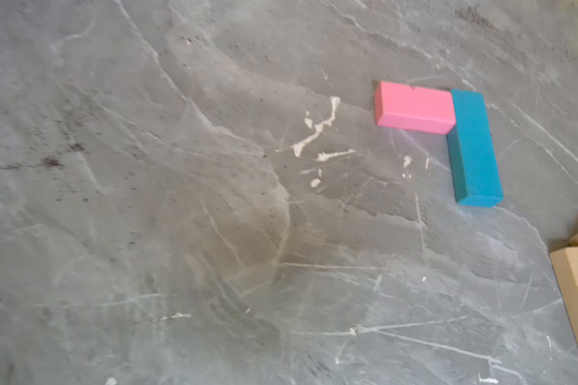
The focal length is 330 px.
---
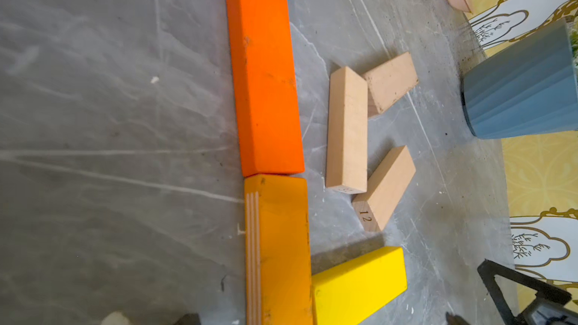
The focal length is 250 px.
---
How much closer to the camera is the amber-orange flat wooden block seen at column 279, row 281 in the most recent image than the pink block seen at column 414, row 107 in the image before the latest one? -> 136 mm
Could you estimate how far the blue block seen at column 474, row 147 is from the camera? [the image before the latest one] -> 248 mm
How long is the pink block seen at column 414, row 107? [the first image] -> 64 mm
